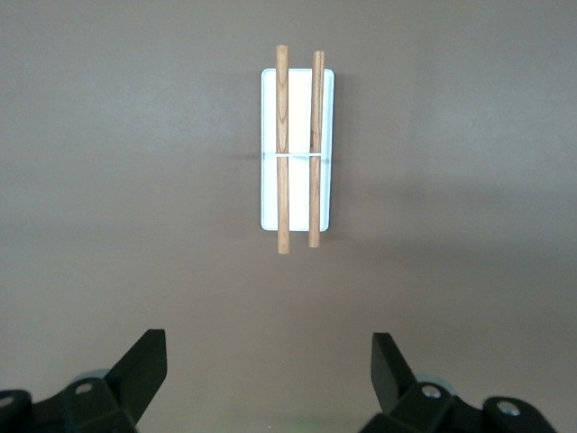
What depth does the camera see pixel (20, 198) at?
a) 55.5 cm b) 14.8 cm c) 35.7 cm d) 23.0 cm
a

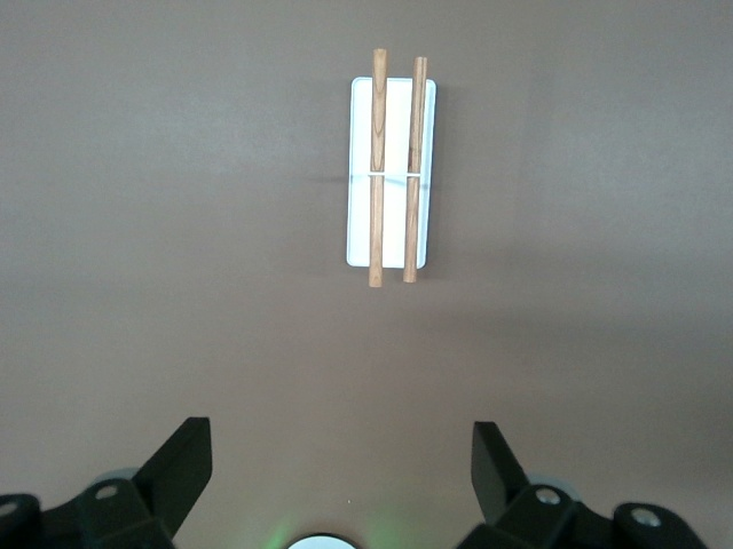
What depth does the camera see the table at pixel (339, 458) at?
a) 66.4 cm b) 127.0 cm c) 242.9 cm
a

